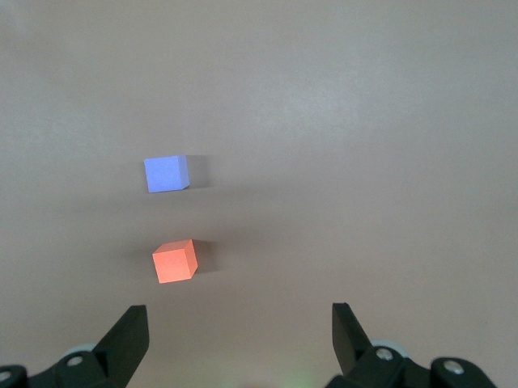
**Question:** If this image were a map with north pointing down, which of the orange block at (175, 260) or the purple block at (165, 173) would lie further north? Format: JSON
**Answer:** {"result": "the orange block"}

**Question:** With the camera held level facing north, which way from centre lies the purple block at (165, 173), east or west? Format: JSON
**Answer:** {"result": "west"}

